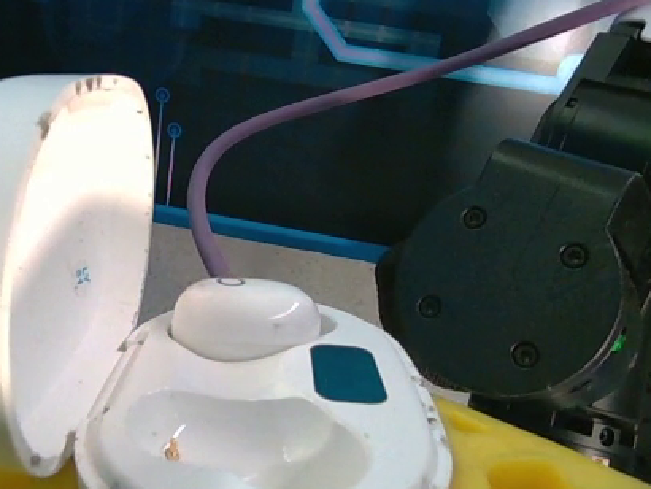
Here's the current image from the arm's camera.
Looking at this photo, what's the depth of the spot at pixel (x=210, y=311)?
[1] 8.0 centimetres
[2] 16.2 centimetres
1

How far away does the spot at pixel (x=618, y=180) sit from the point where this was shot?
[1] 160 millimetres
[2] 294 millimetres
1

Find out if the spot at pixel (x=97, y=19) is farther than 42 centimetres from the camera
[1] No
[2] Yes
2

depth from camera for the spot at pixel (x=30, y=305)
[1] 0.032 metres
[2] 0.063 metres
2

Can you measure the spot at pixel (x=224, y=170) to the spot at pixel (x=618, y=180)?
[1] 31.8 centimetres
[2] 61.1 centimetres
2

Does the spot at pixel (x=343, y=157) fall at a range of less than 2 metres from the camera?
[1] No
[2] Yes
2

